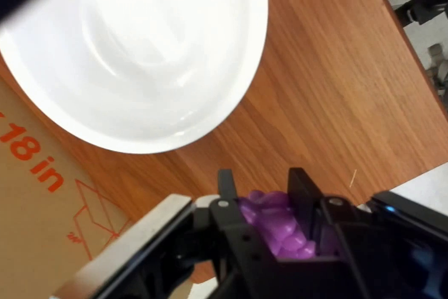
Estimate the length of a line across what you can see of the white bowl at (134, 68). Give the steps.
Actual size ~ 20.2 cm
Opposite edges: (14, 76), (253, 76)
Size in pixels = 253 - 14 = 239 px
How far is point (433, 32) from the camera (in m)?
0.911
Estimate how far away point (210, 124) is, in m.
0.269
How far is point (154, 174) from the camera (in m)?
0.363
